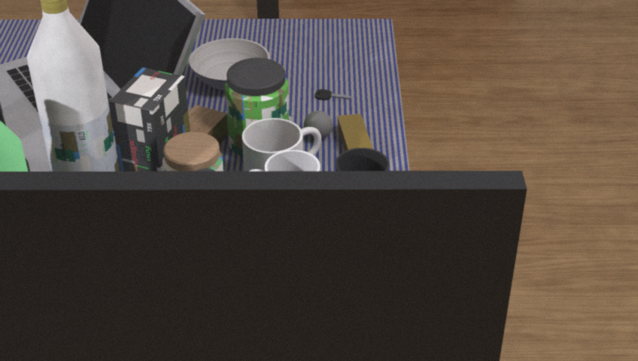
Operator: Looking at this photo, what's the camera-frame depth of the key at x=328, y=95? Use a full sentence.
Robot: The key at x=328, y=95 lies at roughly 1.56m from the camera.
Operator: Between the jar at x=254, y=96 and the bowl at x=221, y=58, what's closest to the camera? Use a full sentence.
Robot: Of the jar at x=254, y=96 and the bowl at x=221, y=58, the one in front from the camera's view is the jar.
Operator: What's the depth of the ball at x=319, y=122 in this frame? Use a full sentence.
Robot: In camera coordinates, the ball at x=319, y=122 has a depth of 1.45m.
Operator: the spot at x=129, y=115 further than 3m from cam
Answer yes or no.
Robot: no
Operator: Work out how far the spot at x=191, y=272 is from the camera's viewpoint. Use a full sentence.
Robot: The spot at x=191, y=272 sits 0.70m from the camera.
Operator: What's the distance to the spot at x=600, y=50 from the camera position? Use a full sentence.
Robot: The camera sees the spot at x=600, y=50 at a depth of 3.30m.
